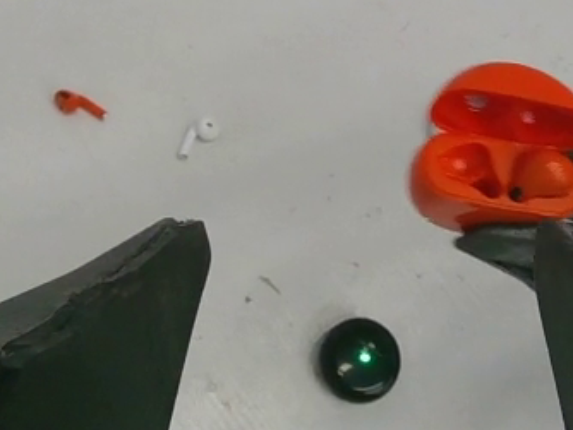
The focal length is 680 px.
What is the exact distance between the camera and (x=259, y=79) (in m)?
0.468

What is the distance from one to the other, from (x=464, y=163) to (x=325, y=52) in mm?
323

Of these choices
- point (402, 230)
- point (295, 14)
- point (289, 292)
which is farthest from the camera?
point (295, 14)

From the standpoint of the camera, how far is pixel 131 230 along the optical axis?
0.416 metres

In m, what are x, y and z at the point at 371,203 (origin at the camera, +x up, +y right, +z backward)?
(0.008, 0.058, -0.452)

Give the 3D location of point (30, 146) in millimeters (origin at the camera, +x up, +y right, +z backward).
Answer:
(42, -153, -421)

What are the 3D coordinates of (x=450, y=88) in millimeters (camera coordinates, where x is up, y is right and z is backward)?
(34, 43, -173)

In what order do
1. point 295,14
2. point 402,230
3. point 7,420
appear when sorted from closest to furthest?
point 7,420
point 402,230
point 295,14

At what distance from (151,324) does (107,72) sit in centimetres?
35.4

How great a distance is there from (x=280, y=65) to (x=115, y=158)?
0.131m

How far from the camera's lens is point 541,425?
0.423m

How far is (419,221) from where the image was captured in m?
0.455

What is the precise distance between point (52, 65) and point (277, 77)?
0.146m

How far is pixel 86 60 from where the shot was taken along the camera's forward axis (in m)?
0.447

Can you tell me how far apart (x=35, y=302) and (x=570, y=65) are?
1.723 ft

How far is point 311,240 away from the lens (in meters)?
0.435

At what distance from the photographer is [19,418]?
82 millimetres

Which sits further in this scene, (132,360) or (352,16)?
(352,16)

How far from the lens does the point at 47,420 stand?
8.9 cm

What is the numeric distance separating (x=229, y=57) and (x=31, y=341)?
0.402 meters

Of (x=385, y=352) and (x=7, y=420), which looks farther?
(x=385, y=352)

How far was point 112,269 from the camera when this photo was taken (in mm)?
114

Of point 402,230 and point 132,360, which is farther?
point 402,230
